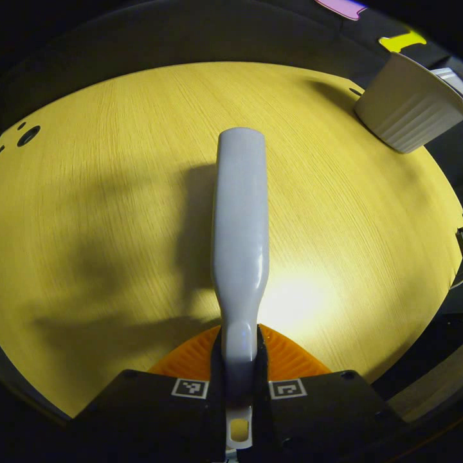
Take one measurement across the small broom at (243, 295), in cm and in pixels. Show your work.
Physical span ≈ 2.3 cm
Edge pixels: (217, 295), (263, 295)
Span in pixels = 263 - 217 = 46 px
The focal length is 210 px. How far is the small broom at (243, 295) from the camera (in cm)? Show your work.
Distance = focal length · physical span / span in pixels = 210 · 2.3 / 46 = 10.5 cm
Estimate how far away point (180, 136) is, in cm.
20.3
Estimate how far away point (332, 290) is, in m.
0.186
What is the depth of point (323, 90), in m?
0.306
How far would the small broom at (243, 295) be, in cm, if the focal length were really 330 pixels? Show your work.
Distance = focal length · physical span / span in pixels = 330 · 2.3 / 46 = 16.5 cm
